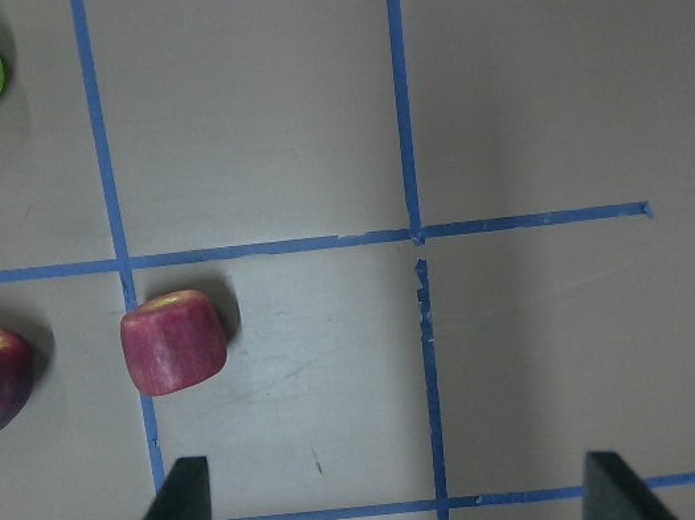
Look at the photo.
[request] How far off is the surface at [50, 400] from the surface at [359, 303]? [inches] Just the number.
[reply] 10.8
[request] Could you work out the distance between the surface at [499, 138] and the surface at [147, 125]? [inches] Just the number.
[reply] 10.8
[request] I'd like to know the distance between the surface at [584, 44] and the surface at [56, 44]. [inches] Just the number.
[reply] 15.9
